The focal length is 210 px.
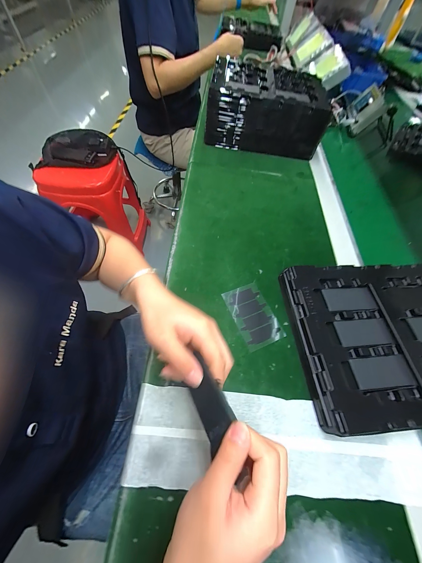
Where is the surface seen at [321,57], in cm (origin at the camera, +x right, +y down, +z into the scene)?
(39.5, -80.0, 74.8)

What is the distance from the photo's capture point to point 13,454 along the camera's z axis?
0.206 meters

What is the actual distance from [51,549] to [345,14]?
2.550 metres

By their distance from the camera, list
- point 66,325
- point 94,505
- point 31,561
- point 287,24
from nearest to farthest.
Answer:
1. point 66,325
2. point 94,505
3. point 31,561
4. point 287,24

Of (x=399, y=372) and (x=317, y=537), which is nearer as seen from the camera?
(x=317, y=537)

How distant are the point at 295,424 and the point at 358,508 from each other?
0.291 ft

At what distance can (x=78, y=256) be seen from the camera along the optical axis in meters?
0.260

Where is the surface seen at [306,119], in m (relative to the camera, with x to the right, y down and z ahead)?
(0.216, -0.367, 0.475)

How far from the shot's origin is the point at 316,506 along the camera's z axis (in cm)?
21.6

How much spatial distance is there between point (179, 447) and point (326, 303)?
0.876ft

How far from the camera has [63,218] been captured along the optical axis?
10.57 inches

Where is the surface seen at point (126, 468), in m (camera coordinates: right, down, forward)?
(-0.088, 0.195, 0.218)

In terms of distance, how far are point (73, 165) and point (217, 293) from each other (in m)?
0.934

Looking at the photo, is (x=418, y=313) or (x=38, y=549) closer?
(x=418, y=313)

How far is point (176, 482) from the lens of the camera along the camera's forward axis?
217 mm

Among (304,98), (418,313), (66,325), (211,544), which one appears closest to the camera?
(211,544)

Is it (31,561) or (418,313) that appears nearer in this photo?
(418,313)

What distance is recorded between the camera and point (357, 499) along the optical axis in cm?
22.2

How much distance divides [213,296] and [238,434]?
0.633 ft

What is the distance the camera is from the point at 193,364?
0.194 metres

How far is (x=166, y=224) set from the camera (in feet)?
4.565

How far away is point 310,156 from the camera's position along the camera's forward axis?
21.20 inches

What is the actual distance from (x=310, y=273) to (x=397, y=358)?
0.156 m
